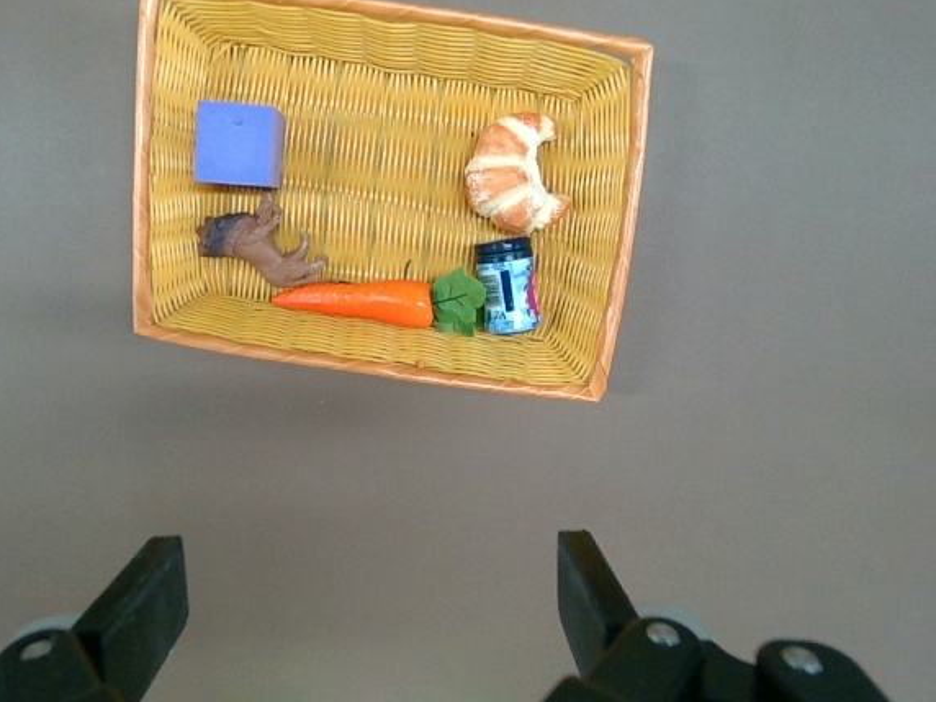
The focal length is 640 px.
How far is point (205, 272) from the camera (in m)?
0.56
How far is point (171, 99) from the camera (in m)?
0.50
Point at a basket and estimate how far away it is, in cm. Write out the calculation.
Pixel: (385, 87)
Edges: (134, 155), (634, 222)
Size in pixels = sqrt((634 - 134)^2 + (222 - 155)^2) = 504 px
Real size ≈ 39.3 cm
Distance from the camera = focal length * real size / size in pixels = 640 * 39.3 / 504 = 49.9 cm
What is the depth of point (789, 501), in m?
0.59
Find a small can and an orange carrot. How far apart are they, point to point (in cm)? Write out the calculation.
Small can: at (504, 261), depth ≈ 52.2 cm
Orange carrot: at (400, 301), depth ≈ 53.9 cm
Difference in the image plane ≈ 9.3 cm
Depth difference = 53.9 - 52.2 = 1.7 cm
Straight-line distance = sqrt(difference in the image plane^2 + depth difference^2) = sqrt(9.3^2 + 1.7^2) = 9.5 cm
